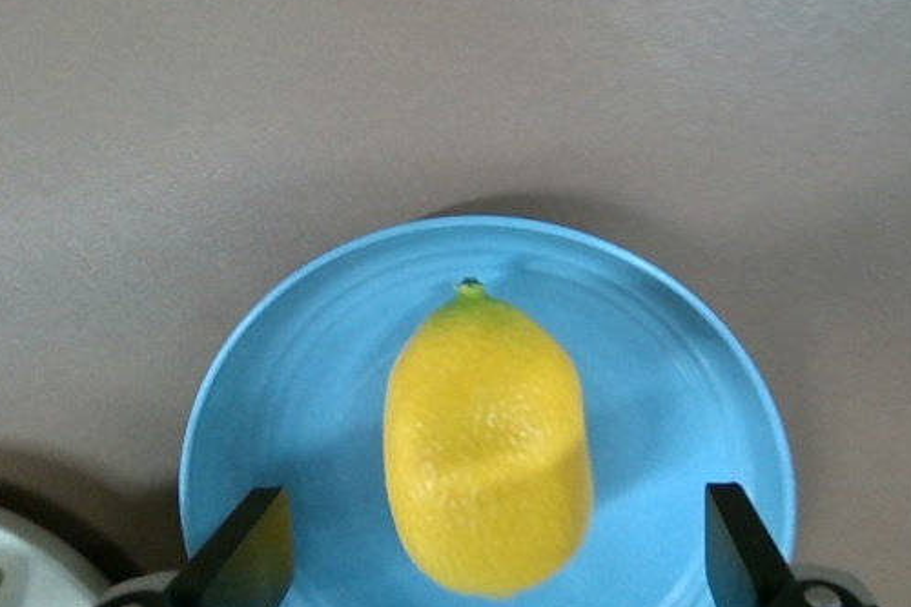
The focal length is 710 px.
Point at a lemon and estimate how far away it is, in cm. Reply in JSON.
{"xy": [489, 443], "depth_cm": 17.9}
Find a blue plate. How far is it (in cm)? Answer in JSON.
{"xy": [687, 381], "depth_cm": 22.4}
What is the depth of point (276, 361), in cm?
22.1
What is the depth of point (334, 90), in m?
0.226
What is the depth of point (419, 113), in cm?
22.6
